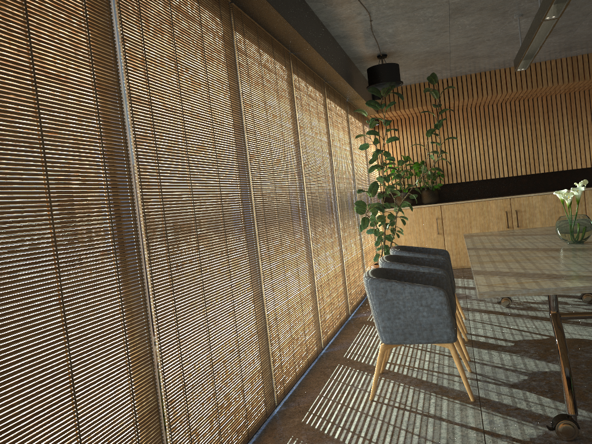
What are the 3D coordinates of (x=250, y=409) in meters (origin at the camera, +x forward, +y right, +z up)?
(3.41, -0.30, -1.25)

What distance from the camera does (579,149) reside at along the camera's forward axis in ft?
32.1

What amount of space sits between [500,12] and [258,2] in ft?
11.4

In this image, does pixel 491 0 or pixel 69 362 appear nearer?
pixel 69 362

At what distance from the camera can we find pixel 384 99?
9464mm

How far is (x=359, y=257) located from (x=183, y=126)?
5135mm

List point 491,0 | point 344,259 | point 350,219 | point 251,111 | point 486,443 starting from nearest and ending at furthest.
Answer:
point 486,443
point 251,111
point 491,0
point 344,259
point 350,219

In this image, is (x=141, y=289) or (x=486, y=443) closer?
(x=141, y=289)

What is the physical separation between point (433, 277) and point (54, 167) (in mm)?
3182

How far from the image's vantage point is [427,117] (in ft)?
34.0

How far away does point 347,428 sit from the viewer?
11.3 feet

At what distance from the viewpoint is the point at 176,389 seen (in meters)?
2.58

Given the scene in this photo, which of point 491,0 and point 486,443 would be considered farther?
point 491,0

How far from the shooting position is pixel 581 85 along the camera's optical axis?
8898 millimetres

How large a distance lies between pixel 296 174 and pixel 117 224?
10.2ft

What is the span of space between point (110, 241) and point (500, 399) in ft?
9.57

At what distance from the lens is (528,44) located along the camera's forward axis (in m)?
5.20

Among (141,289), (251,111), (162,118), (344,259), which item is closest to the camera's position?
(141,289)

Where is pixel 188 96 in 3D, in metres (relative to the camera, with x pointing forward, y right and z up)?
(3.01, -0.63, 0.73)

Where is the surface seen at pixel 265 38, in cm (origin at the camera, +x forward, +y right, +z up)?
(446, -27, 160)

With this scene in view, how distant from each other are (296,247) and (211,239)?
169 centimetres

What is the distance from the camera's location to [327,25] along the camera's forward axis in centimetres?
573

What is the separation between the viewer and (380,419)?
139 inches
